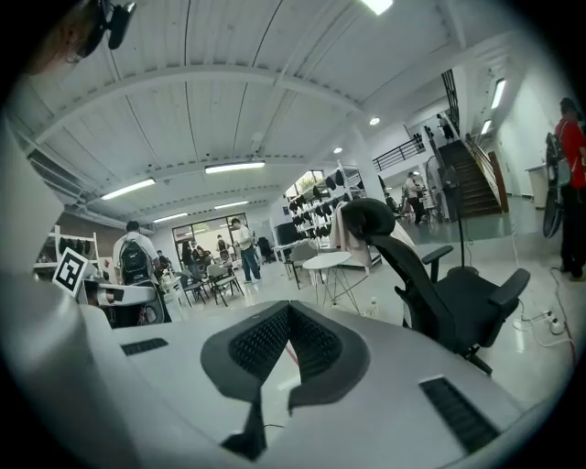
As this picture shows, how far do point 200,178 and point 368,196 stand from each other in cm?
380.3

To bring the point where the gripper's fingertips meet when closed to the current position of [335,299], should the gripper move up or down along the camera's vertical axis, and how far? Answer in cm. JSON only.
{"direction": "down", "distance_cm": 82.5}

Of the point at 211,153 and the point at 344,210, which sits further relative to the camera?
the point at 211,153

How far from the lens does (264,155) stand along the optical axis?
296.2cm

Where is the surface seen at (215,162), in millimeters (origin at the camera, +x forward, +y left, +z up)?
(2557, 1598, 1515)

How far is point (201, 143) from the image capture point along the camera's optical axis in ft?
6.331

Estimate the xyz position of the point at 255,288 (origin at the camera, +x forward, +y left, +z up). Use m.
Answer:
(2.979, 0.811, -1.237)

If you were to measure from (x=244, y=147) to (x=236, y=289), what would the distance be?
3181 mm

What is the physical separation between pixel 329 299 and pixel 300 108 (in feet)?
9.726

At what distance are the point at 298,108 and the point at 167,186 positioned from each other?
3.414 metres

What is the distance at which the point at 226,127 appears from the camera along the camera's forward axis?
1.807 metres

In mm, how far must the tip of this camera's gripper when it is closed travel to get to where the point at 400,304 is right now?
1801

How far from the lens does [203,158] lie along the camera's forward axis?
2323mm

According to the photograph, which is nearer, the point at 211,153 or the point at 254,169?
the point at 211,153

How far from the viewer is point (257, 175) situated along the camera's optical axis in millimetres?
3862

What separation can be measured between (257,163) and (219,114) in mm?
1173

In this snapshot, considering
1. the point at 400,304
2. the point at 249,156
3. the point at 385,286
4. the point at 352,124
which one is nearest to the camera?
the point at 400,304

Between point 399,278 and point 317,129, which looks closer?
point 399,278

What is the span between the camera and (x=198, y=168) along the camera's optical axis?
2395 millimetres

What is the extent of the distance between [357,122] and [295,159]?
177.7 centimetres

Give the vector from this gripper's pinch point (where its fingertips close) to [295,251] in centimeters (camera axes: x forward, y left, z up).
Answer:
(221.9, -8.4, -24.8)

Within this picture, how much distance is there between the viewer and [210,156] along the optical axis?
235.0cm

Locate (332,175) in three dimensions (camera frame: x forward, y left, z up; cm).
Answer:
(228.7, -74.3, 102.9)

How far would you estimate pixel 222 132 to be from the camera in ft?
6.171

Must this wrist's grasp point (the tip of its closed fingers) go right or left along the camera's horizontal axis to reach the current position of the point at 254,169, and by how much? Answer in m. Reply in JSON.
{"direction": "left", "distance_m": 0.975}

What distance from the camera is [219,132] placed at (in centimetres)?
184.8

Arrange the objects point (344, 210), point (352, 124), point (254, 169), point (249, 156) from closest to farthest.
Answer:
1. point (344, 210)
2. point (352, 124)
3. point (249, 156)
4. point (254, 169)
